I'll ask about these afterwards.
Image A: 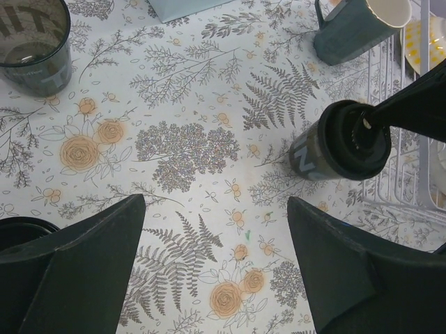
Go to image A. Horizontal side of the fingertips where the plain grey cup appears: right
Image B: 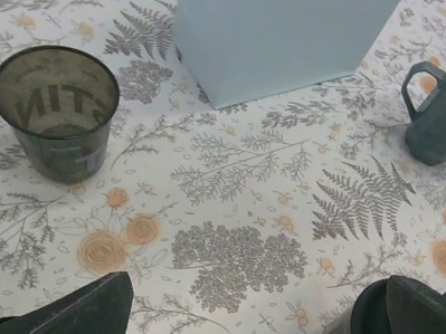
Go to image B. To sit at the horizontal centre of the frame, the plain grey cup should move right.
